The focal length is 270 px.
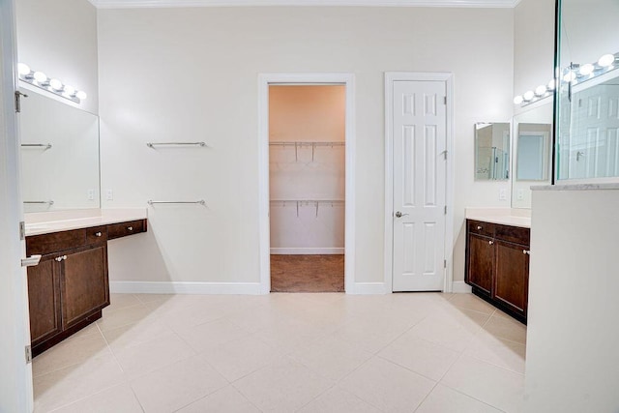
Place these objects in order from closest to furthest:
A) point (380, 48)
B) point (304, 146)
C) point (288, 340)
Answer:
1. point (288, 340)
2. point (380, 48)
3. point (304, 146)

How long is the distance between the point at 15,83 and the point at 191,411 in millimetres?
1824

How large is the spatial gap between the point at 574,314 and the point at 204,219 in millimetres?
2904

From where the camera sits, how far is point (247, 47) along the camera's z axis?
2.84 m

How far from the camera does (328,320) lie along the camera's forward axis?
2.33 m

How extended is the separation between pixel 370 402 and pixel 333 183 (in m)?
3.81

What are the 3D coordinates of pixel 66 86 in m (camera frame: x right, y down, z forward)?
(-2.33, -1.15, 2.57)

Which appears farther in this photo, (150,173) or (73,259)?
(150,173)

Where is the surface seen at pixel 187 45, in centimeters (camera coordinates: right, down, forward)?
(-131, -171, 286)

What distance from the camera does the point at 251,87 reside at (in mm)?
2855

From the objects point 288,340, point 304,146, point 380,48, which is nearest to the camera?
point 288,340

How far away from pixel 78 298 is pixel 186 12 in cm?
292

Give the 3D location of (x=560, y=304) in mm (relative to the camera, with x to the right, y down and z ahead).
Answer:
(999, 389, 1066)

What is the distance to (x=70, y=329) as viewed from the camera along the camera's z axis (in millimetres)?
2070

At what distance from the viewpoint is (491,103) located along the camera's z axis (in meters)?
2.93

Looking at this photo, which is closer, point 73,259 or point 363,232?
point 73,259

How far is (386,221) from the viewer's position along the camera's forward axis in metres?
2.90

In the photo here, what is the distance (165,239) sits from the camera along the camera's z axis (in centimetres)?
295

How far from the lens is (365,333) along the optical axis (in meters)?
2.12

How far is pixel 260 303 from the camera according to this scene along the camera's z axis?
2.70 m

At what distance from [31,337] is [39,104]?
1928 mm

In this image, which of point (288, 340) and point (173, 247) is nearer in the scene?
point (288, 340)

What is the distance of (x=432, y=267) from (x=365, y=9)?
112 inches
